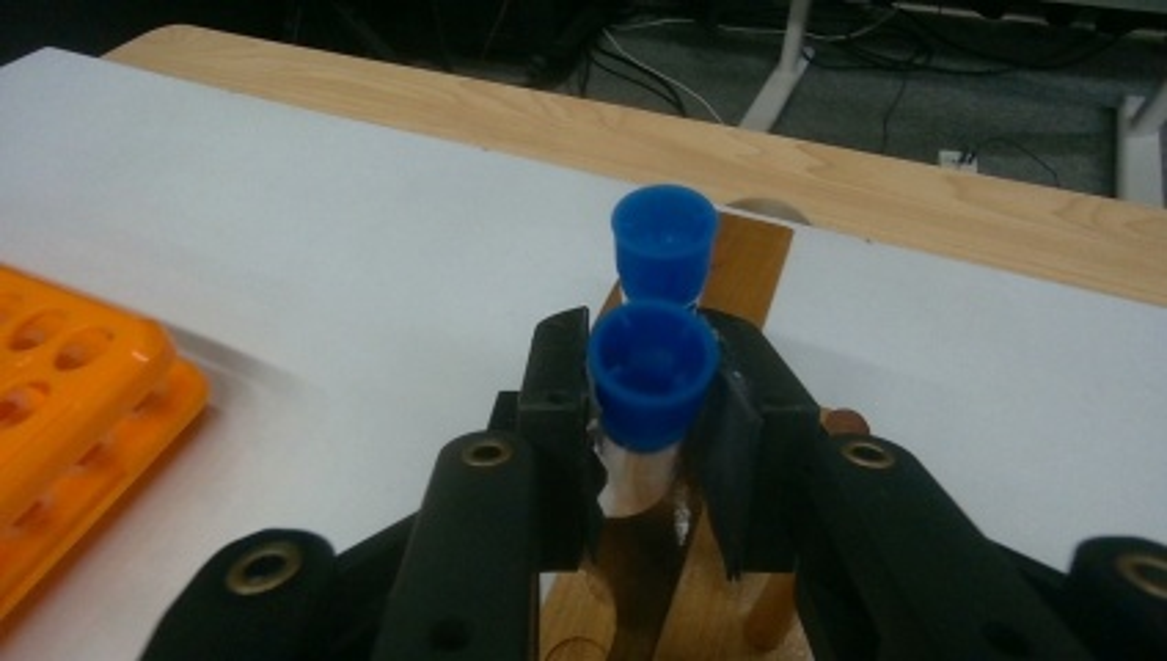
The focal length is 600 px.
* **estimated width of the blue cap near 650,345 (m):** 0.016
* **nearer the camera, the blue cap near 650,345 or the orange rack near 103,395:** blue cap
